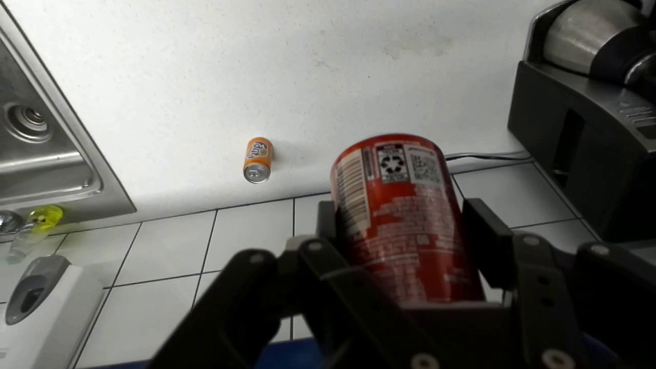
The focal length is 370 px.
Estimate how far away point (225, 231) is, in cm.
90.1
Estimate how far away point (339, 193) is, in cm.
16.5
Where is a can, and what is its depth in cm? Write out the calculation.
Pixel: (260, 147)
Opposite edges: (245, 158), (271, 162)
Span in the image = sqrt((271 - 245)^2 + (162 - 158)^2) = 26 px
True span ≈ 5.5 cm
Depth = focal length * true span / span in the image = 370 * 5.5 / 26 = 78.3 cm
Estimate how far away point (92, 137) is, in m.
0.818
